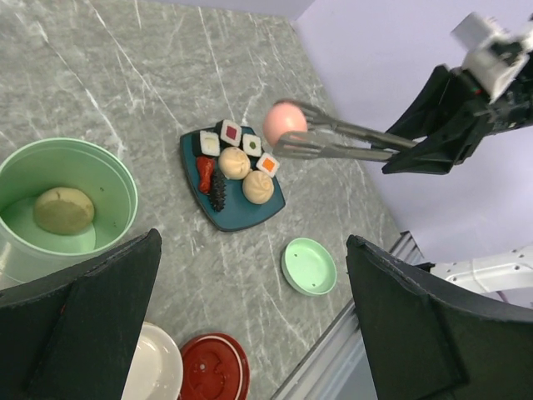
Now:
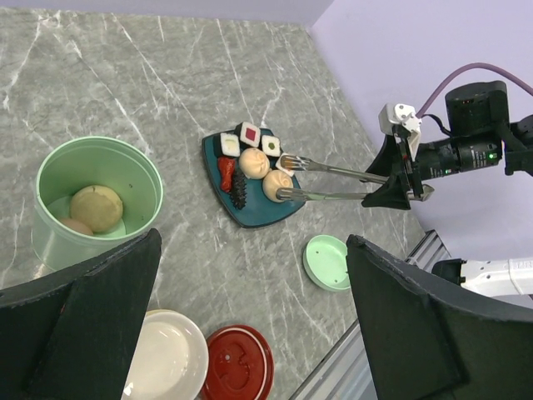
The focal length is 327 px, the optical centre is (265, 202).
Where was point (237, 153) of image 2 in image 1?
[217, 153]
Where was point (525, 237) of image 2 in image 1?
[493, 242]
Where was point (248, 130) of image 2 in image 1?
[229, 128]
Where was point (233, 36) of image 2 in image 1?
[215, 26]
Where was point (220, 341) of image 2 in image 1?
[195, 350]
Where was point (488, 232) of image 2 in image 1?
[460, 236]
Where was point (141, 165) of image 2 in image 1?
[113, 169]
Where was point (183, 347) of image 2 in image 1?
[156, 359]
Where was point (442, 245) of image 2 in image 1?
[416, 246]
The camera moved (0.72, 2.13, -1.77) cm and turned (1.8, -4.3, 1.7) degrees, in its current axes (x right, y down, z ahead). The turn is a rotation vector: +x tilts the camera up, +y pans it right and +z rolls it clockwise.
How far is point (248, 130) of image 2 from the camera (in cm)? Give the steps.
Match in image 1: (229, 128)
Lens distortion: small
Corrected for the turn = (229, 128) rotated by (-1.8, 4.3, -1.7) degrees = (252, 140)
Parallax in y = 140 - 130 = 10 px
Pixels from centre = 140 - 202 = -62 px
Depth = (focal length × move down - pixels from centre × move ahead) / parallax = (327 × 2.13 - (-62) × (-1.77)) / 10 = (696.51 - 109.74) / 10 = 586.77 / 10 = 58.7 cm
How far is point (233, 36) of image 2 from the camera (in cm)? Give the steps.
Match in image 1: (215, 26)
Lens distortion: small
Corrected for the turn = (215, 26) rotated by (-1.8, 4.3, -1.7) degrees = (236, 42)
Parallax in y = 42 - 36 = 6 px, too small to triangulate
Estimated depth ≈ 73.8 cm
